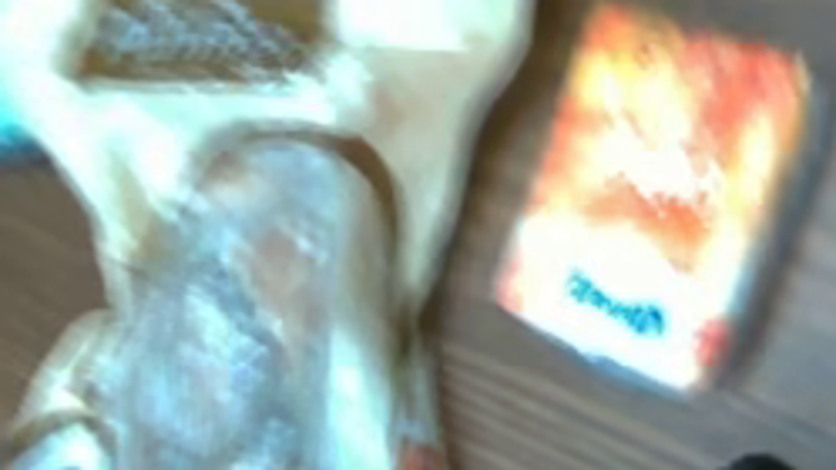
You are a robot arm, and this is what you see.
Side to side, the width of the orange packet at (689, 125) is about 0.053 m.
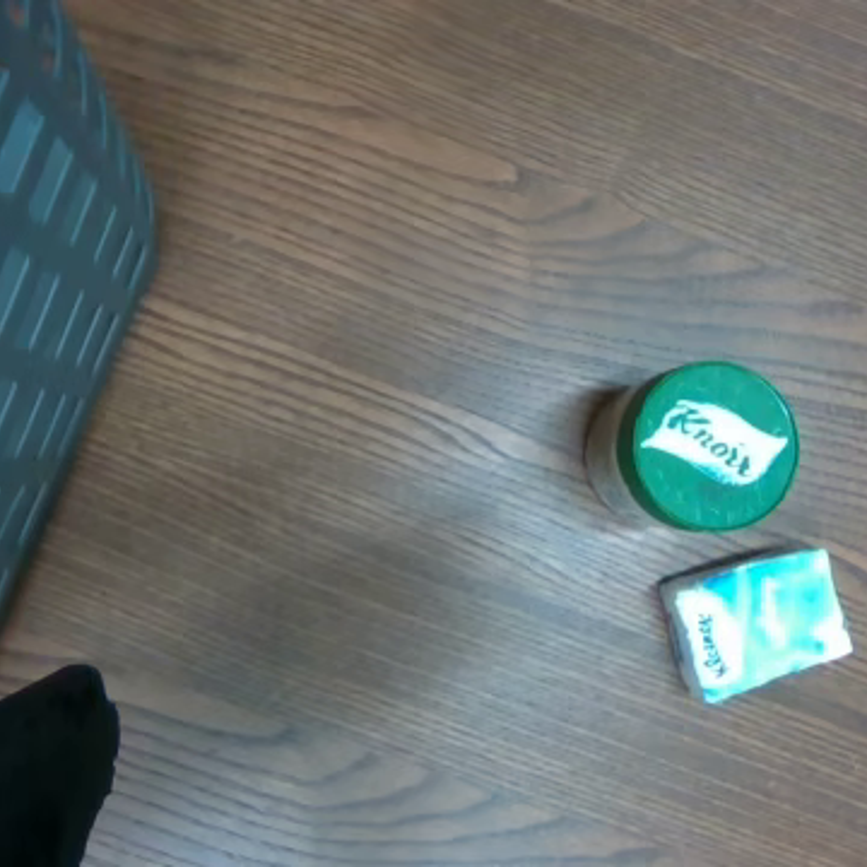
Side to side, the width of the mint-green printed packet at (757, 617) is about 0.054 m.
